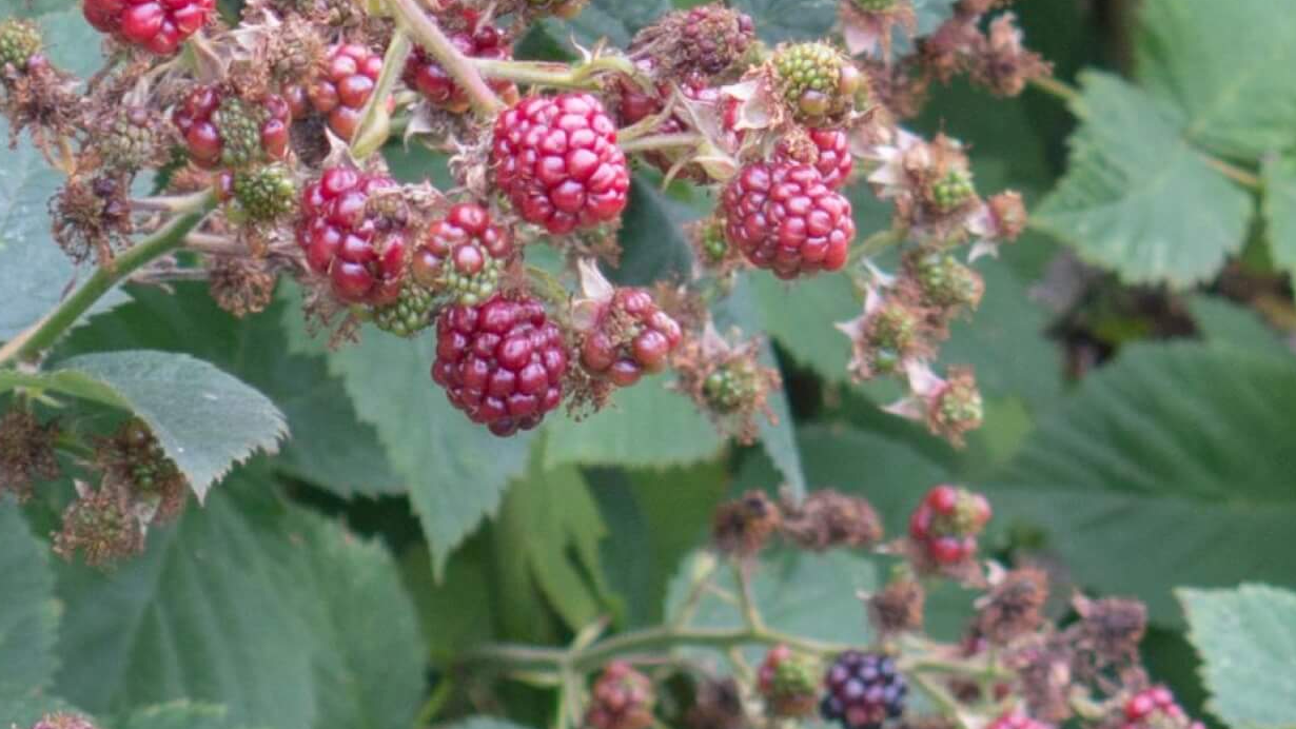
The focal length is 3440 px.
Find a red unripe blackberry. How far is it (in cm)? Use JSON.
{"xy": [560, 162], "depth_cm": 34.0}
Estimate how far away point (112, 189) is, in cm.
36.6
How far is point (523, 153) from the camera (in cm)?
34.2
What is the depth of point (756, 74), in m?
0.355
